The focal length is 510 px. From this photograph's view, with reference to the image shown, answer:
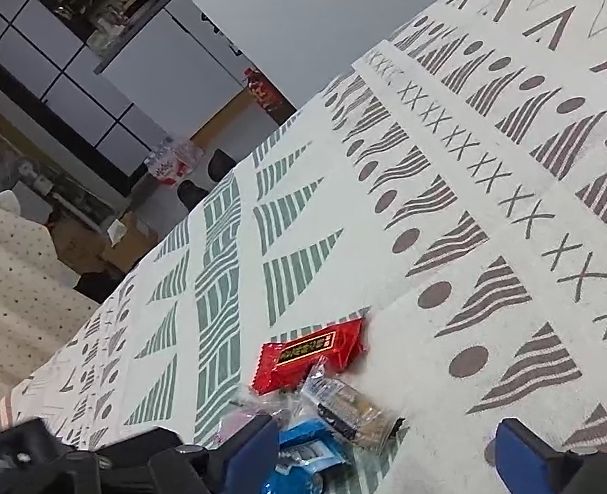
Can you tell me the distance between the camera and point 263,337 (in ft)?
1.038

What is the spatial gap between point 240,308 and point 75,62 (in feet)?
10.046

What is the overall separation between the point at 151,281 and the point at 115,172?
9.817 feet

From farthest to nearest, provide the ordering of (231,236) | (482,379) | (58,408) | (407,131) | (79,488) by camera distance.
(58,408) > (231,236) > (407,131) > (482,379) > (79,488)

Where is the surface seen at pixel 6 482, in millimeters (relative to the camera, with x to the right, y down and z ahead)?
(-79, 56, 104)

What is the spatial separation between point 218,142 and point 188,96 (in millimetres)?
324

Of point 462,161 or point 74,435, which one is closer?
point 462,161

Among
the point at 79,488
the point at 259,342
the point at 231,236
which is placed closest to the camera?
the point at 79,488

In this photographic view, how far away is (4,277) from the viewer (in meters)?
0.886

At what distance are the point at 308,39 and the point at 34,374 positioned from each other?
3.573ft

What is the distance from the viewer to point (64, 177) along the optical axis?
306.5 cm

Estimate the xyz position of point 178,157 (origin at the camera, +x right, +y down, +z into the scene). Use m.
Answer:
(-0.638, -0.453, 2.490)

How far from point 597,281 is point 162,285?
0.444 metres

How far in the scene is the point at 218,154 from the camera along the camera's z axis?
205.2cm

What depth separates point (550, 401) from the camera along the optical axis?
15.5cm

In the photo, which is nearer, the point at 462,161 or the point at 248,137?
the point at 462,161

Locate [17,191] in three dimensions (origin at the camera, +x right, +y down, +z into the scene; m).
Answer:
(-1.747, -0.371, 2.725)

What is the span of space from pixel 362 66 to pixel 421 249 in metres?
0.297

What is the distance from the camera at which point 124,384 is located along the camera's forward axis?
44.0 cm

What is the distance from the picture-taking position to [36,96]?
2.882 meters

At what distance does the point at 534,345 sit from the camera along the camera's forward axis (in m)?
0.176

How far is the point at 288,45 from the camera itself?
1.356m
